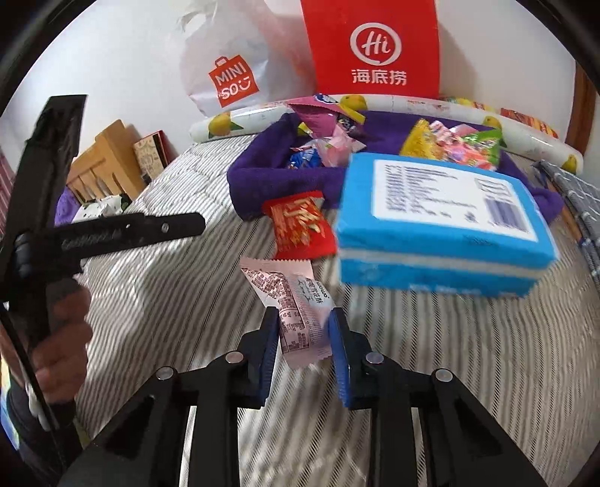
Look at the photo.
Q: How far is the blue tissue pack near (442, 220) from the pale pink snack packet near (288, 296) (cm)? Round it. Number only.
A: 9
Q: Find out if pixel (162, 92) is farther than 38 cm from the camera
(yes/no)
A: yes
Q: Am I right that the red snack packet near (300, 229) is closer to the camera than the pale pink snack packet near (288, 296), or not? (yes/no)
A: no
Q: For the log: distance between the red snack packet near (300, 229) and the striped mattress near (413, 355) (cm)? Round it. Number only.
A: 12
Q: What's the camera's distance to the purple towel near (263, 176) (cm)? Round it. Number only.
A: 20
